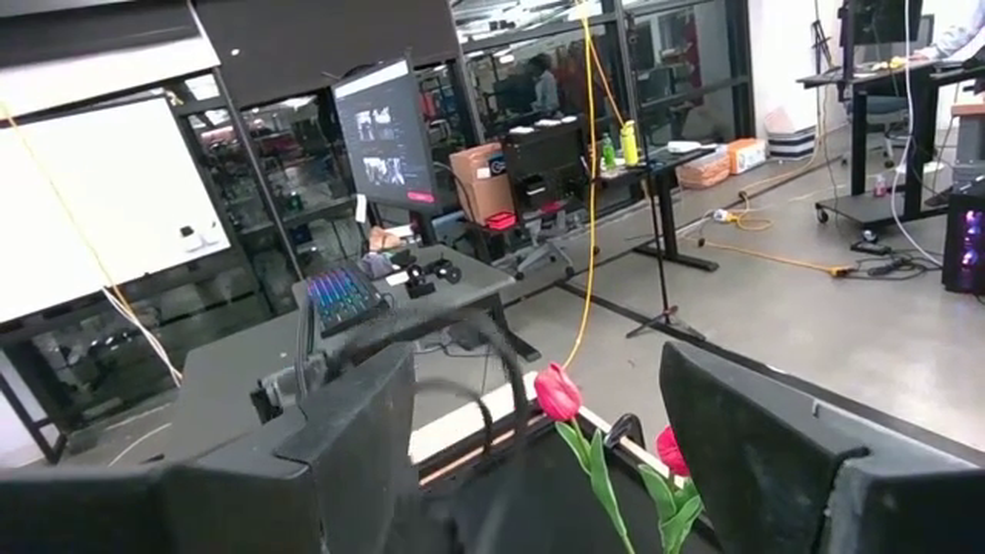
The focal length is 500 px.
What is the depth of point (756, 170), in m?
5.10
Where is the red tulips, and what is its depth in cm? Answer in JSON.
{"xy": [557, 394], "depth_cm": 43.3}
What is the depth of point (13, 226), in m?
2.48
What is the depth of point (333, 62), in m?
3.37
